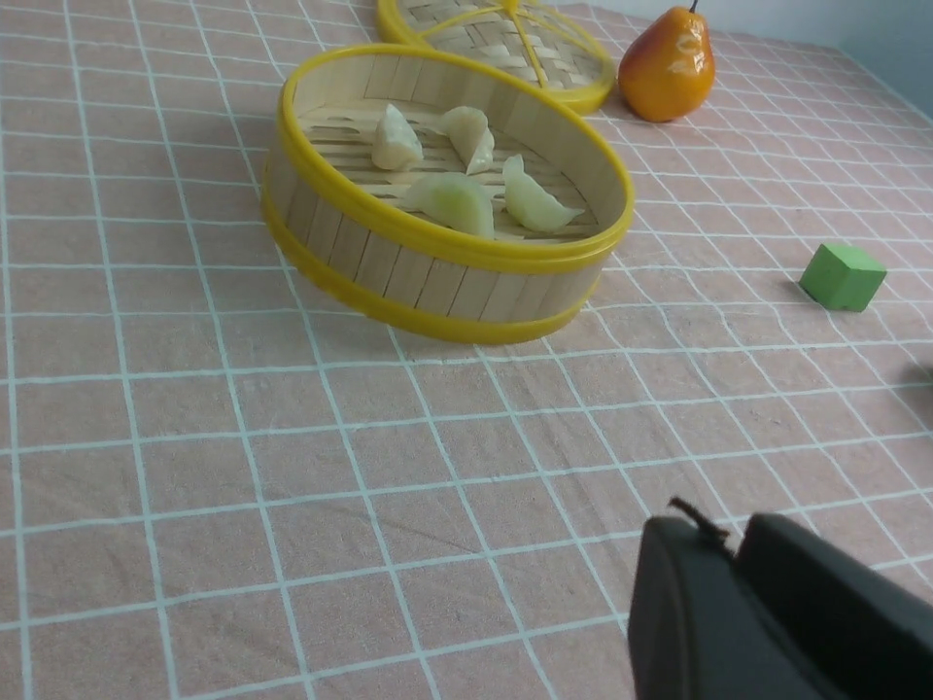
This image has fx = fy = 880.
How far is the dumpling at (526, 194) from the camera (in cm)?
57.2
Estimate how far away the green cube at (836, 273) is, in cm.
63.2
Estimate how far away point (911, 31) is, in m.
1.156
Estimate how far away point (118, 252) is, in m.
0.474
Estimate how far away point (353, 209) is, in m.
0.461
